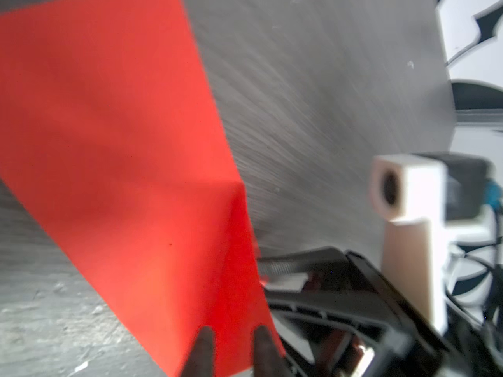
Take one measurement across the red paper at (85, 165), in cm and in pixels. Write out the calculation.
Actual span ≈ 15.9 cm
Opposite edges: (32, 6), (148, 352)
Apparent span = √((148 − 32)² + (352 − 6)²) = 365 px
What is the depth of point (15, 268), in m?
0.102
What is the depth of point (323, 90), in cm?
21.9
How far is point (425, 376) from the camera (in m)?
0.119
